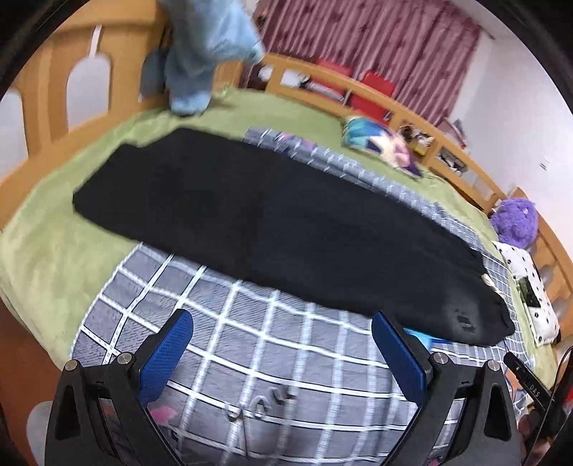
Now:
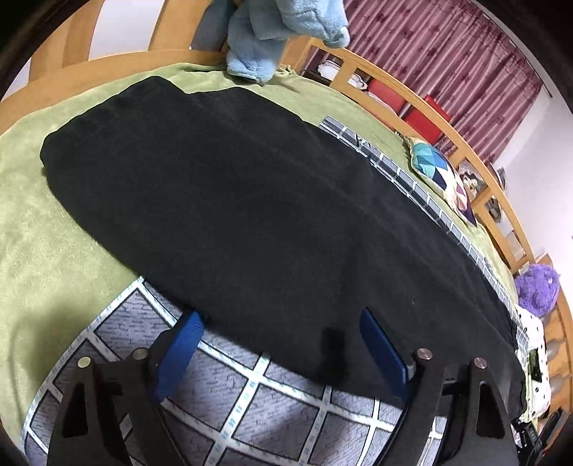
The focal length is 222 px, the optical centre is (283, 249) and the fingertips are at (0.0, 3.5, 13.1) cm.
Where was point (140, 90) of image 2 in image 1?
[116, 155]
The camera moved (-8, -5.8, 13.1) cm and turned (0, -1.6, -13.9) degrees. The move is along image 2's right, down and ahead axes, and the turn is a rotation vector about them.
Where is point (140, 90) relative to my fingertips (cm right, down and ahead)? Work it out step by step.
Same point in image 1: (116, 155)
Lens distortion: too large to triangulate
Depth by eye ≈ 13.7 cm
Right of the camera ≈ -13.7 cm
Down from the camera ≈ -15.3 cm
From the fingertips = (right, down, depth) - fingertips = (-13.7, -15.3, 13.7) - (0.0, 3.5, 13.1) = (-13.7, -18.8, 0.6) cm
Would the fingertips close on that exact spot? no
